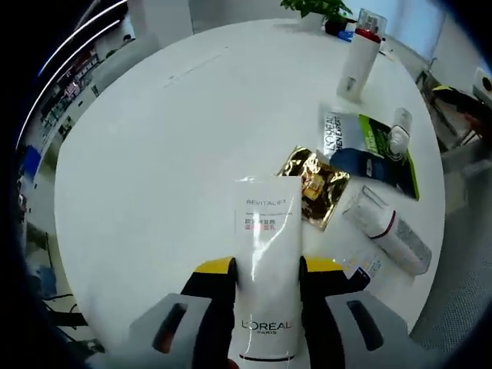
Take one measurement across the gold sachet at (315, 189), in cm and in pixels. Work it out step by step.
Real size ~ 6.4 cm
Opposite edges: (281, 167), (337, 203)
Apparent size = sqrt((337 - 281)**2 + (203 - 167)**2) = 67 px
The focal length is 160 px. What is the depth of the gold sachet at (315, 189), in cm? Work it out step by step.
Depth = focal length * real size / apparent size = 160 * 6.4 / 67 = 15.3 cm
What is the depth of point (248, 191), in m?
0.14
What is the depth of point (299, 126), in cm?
18.3
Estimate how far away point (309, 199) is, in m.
0.14
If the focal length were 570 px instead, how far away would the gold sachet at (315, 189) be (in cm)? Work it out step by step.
Depth = focal length * real size / apparent size = 570 * 6.4 / 67 = 54.4 cm
